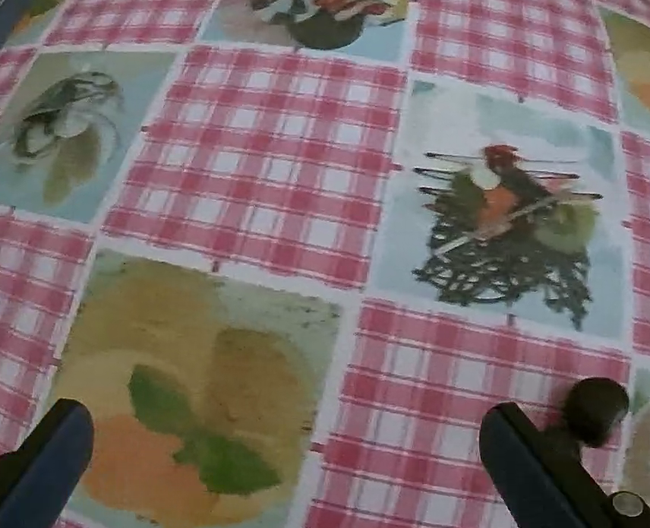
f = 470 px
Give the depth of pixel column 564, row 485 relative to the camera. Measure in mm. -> 73 millimeters
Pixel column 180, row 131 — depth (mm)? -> 217 millimeters
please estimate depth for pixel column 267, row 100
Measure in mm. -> 222 millimeters
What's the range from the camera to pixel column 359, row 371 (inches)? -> 6.8 inches
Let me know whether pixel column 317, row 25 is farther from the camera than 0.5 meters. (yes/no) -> no
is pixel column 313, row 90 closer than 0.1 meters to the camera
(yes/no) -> no
